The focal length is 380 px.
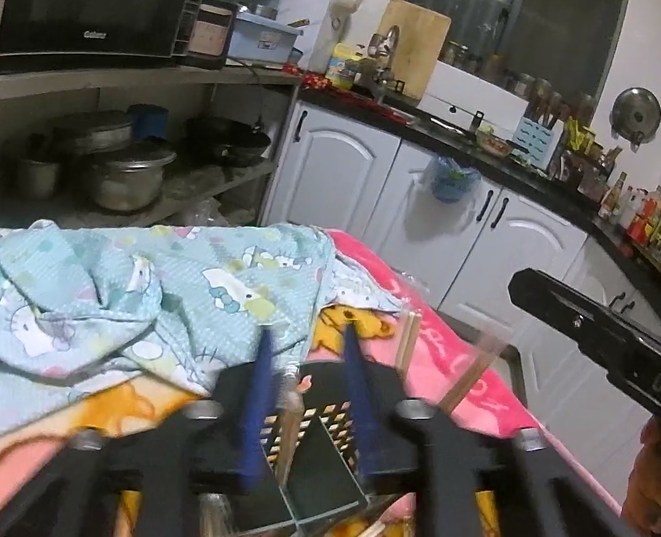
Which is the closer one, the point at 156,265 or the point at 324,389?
the point at 324,389

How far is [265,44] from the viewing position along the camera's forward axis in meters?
1.059

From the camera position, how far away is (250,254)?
0.570 metres

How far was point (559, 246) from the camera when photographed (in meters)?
1.278

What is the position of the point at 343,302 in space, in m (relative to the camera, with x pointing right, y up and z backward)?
(0.020, -0.050, -0.557)

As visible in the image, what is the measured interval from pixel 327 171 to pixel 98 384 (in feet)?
4.121

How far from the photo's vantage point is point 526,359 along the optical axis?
142.0 centimetres

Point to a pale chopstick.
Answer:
(288,427)

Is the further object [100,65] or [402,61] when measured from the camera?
[402,61]

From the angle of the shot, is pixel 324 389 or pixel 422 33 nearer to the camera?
pixel 324 389

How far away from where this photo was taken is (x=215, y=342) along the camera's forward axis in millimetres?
369

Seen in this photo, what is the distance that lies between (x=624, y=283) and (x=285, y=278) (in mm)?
1038

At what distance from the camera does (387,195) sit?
1.408 metres

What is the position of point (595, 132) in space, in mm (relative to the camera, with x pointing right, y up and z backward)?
(1353, 652, -1483)

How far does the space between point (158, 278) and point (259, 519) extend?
0.948ft

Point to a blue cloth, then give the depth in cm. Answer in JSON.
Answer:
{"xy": [57, 301], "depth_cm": 31.0}

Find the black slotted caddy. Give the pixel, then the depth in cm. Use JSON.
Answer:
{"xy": [322, 424], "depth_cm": 24.8}

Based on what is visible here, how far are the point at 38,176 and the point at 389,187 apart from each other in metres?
1.152

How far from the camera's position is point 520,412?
0.474 metres

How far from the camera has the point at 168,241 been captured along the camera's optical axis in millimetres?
527
